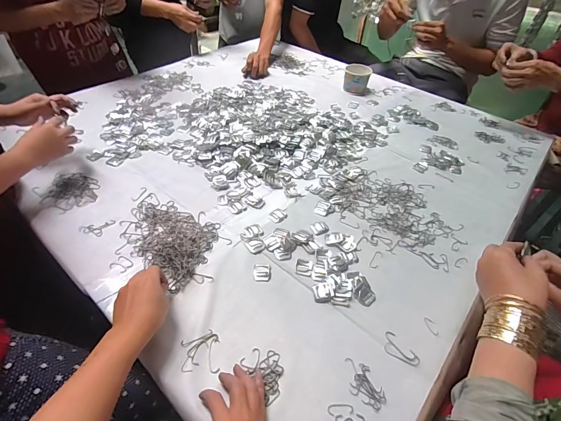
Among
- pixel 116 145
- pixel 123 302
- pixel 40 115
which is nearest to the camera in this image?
pixel 123 302

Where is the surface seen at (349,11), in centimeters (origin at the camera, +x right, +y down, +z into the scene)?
(42.1, -121.8, 201.1)

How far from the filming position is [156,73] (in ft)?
4.000

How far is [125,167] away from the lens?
2.636 feet

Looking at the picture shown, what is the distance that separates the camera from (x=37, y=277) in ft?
2.389

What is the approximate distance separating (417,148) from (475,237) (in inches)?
12.97

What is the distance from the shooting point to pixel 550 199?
149.3cm

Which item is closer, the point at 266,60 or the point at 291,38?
the point at 266,60

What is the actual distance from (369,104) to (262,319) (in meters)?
0.851

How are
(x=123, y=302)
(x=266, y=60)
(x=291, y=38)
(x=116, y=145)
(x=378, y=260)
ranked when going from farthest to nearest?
(x=291, y=38) → (x=266, y=60) → (x=116, y=145) → (x=378, y=260) → (x=123, y=302)

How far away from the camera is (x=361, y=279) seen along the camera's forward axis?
0.583 m

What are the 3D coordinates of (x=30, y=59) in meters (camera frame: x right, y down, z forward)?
(-0.869, -0.523, 1.142)

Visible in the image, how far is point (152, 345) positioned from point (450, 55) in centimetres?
152.1

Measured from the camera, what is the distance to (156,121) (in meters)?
0.957

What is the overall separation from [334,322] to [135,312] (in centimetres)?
29.7

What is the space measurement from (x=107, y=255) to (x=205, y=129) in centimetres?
44.7

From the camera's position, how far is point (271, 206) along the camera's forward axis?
717 millimetres

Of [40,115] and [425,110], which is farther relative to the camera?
[425,110]

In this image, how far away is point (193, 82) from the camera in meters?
1.178

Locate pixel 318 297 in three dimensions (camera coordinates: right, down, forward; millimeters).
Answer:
(63, 146, 553)

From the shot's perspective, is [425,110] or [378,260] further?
[425,110]

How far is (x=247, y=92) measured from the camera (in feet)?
3.626

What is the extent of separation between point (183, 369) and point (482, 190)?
0.769 metres
